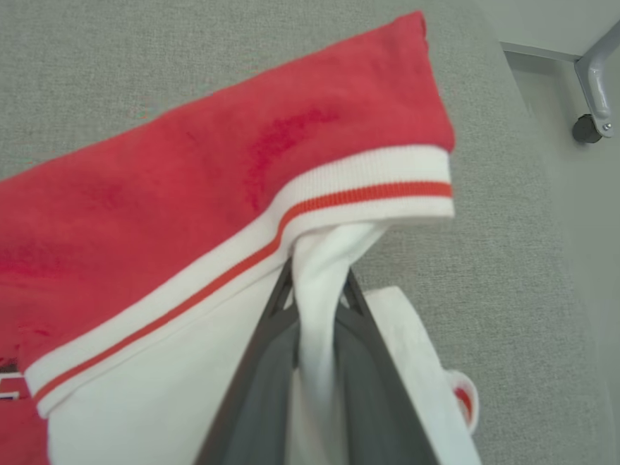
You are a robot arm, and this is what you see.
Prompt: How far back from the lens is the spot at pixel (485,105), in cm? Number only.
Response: 27.8

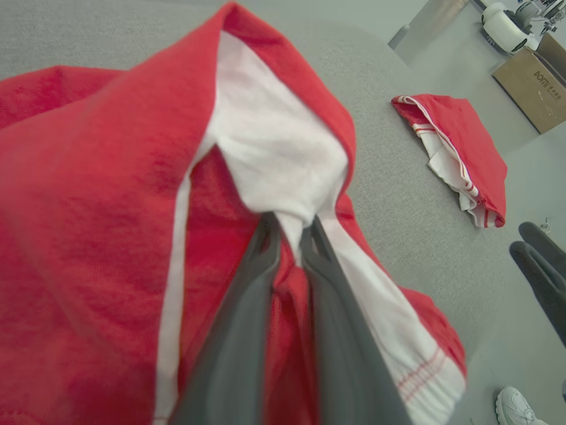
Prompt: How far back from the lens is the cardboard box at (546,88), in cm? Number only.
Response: 171.1

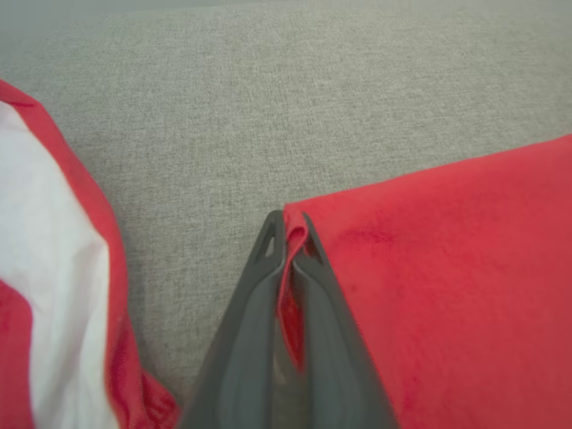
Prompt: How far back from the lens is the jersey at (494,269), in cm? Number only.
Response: 11.4

